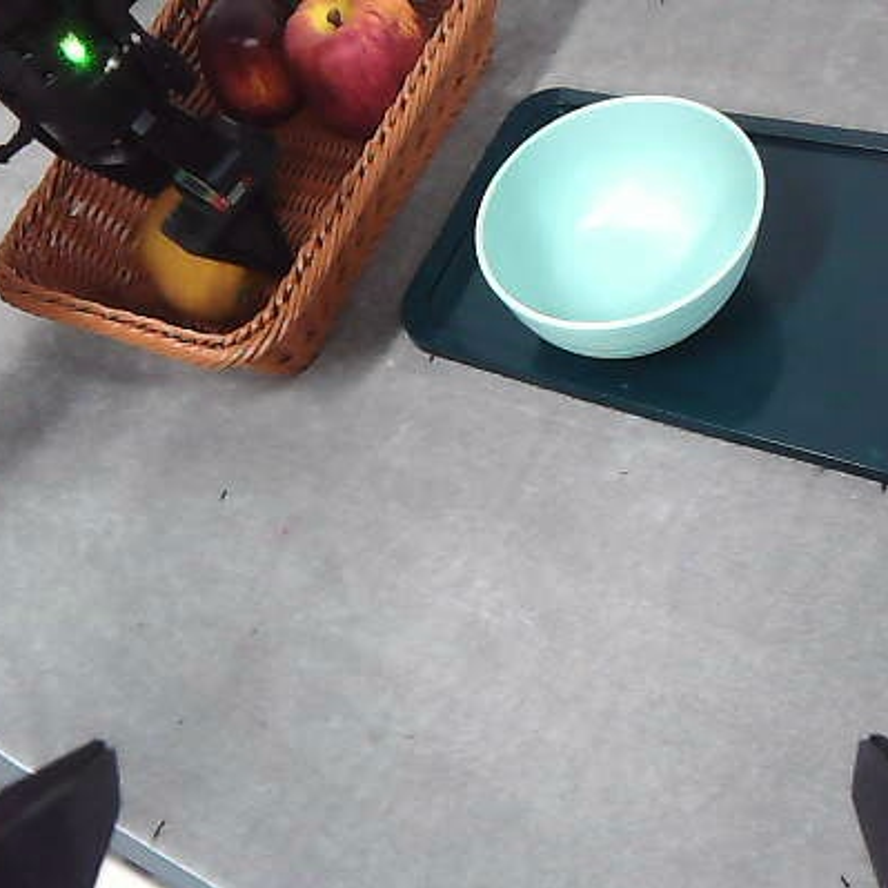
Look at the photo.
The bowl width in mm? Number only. 124
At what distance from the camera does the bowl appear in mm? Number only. 471
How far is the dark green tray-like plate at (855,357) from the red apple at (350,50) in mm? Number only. 285
